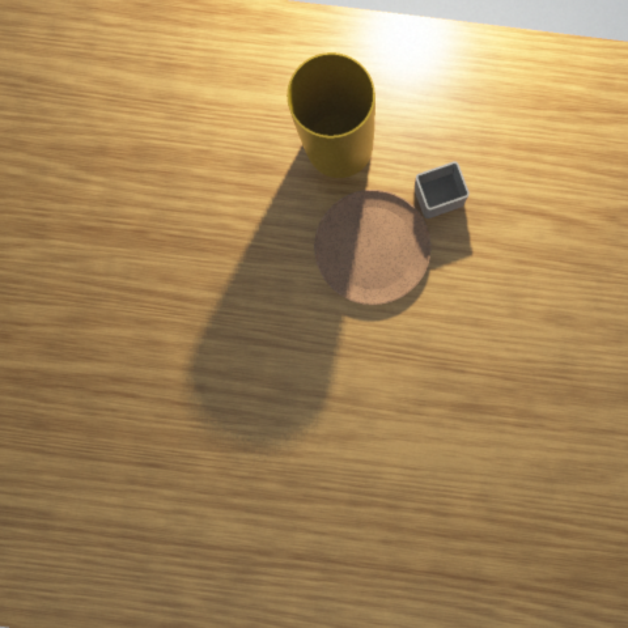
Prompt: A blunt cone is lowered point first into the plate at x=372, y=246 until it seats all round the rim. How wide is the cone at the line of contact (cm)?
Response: 19

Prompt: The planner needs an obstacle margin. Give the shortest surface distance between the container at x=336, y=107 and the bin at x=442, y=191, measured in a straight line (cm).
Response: 8

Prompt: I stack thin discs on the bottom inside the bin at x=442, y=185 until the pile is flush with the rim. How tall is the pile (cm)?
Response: 6

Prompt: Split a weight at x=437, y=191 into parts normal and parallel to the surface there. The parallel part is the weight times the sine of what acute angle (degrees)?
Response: 0

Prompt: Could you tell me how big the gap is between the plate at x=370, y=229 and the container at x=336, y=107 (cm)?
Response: 3

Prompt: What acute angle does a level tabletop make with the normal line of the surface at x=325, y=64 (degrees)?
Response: 0

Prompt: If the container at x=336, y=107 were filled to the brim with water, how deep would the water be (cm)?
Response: 20

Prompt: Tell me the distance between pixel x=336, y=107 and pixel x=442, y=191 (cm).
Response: 22

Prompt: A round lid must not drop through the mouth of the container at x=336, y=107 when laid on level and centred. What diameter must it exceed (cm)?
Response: 12

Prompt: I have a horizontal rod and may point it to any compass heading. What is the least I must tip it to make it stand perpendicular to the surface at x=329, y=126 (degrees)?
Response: 89

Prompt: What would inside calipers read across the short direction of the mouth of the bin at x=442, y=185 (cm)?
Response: 5

